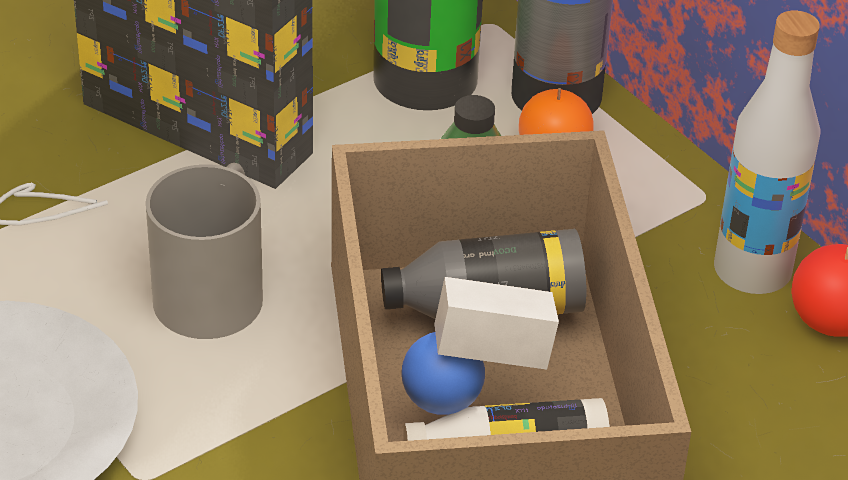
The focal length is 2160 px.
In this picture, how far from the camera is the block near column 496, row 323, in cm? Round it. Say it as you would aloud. One hundred forty-two centimetres
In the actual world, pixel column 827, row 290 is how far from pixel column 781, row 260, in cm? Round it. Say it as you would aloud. Six centimetres
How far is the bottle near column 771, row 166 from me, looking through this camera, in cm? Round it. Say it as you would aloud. One hundred fifty-five centimetres
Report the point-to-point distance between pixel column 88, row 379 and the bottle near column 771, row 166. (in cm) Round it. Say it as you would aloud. Fifty-one centimetres
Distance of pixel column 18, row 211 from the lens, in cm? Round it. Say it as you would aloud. One hundred sixty-seven centimetres
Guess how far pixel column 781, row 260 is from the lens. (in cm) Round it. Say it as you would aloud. One hundred sixty-one centimetres
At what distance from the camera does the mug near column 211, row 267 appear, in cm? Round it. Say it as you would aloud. One hundred fifty-three centimetres
